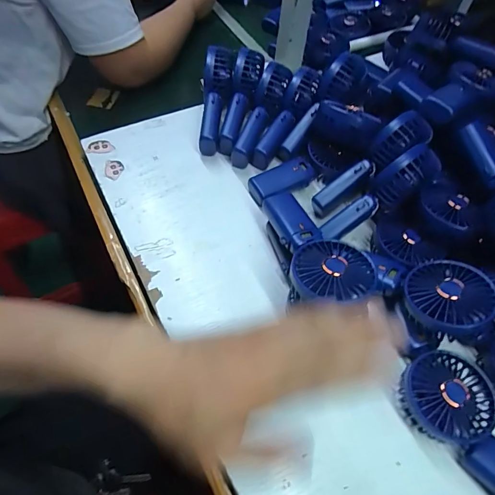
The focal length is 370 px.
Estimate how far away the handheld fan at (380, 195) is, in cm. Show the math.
Opposite edges: (325, 239), (434, 154)
Actual span ≈ 17.6 cm
Span in the image = √((434 - 325)² + (239 - 154)²) = 138 px
Depth = focal length · actual span / span in the image = 370 · 17.6 / 138 = 47.2 cm
